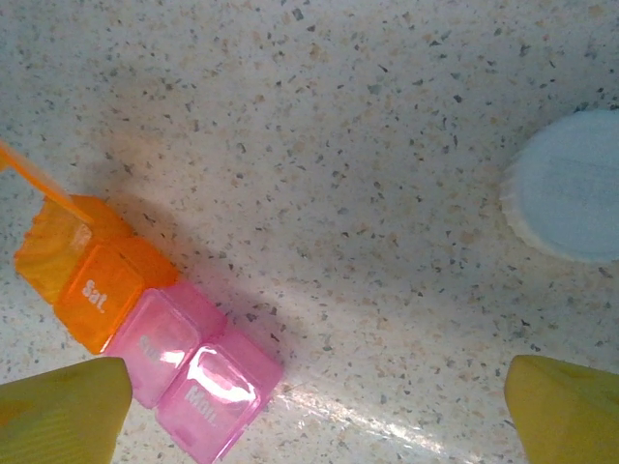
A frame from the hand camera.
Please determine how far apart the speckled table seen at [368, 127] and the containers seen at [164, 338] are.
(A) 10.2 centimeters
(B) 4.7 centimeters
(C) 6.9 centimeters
A

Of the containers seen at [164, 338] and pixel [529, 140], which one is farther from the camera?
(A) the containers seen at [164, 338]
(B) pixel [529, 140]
A

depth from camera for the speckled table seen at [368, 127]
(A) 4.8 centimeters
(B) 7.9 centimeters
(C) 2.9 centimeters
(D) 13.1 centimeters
D

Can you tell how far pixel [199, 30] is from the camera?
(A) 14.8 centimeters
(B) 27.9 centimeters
A

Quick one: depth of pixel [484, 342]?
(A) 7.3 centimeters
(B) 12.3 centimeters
B

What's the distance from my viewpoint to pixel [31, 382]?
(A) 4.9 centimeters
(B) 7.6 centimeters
B

